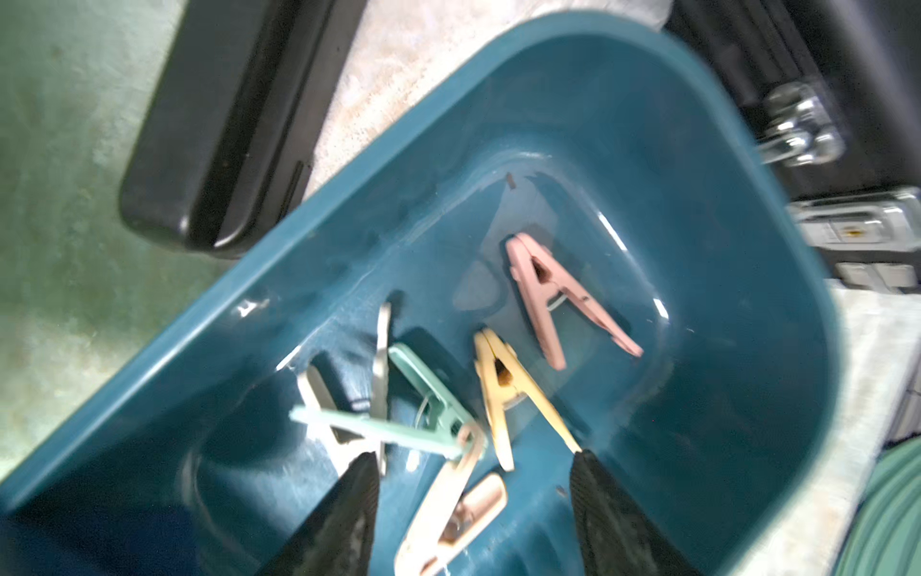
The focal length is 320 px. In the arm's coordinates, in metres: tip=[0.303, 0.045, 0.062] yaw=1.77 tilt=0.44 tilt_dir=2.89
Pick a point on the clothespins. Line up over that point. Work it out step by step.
Clothespins: at (503, 394)
Where the gripper would land: (450, 405)
Offset right in the picture ≈ 0.025 m
Offset up in the picture ≈ 0.001 m
Picture right, in the arm's axes = (cos(yaw), sin(yaw)) = (cos(1.77), sin(1.77)) = (-0.198, 0.980)
Picture up, in the arm's axes = (-sin(yaw), cos(yaw)) = (-0.980, -0.198)
Move = offset right · picture right + offset up · picture up = 0.025 · (-0.198, 0.980) + 0.001 · (-0.980, -0.198) = (-0.006, 0.024) m
New position = tip + move = (0.303, 0.045) + (-0.006, 0.024) = (0.297, 0.069) m
Distance to move = √((-0.006)² + 0.024²) = 0.025 m
Lined up already (within 0.02 m)? 0.025 ≥ 0.02, so no
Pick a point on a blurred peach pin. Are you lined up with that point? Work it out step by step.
Blurred peach pin: at (454, 508)
Where the gripper would land: (450, 405)
Offset right in the picture ≈ 0.003 m
Offset up in the picture ≈ -0.051 m
Picture right, in the arm's axes = (cos(yaw), sin(yaw)) = (cos(1.77), sin(1.77)) = (-0.198, 0.980)
Picture up, in the arm's axes = (-sin(yaw), cos(yaw)) = (-0.980, -0.198)
Move = offset right · picture right + offset up · picture up = 0.003 · (-0.198, 0.980) + (-0.051) · (-0.980, -0.198) = (0.049, 0.013) m
New position = tip + move = (0.303, 0.045) + (0.049, 0.013) = (0.352, 0.058) m
Distance to move = √(0.049² + 0.013²) = 0.051 m
Lined up (within 0.02 m)? 0.051 ≥ 0.02, so no
